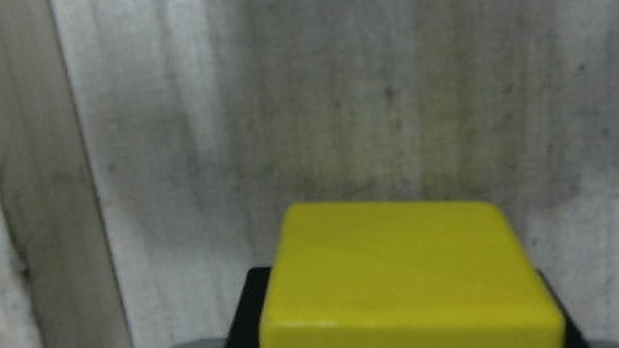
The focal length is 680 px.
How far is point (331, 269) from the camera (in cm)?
12.2
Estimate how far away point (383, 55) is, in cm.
14.7
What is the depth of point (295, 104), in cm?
15.0
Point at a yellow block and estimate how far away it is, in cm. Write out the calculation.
Location: (409, 319)
Edge pixels: (261, 318), (563, 318)
Span in pixels = 563 - 261 = 302 px
Actual span ≈ 4.9 cm
Depth = focal length · actual span / span in pixels = 680 · 4.9 / 302 = 11.0 cm
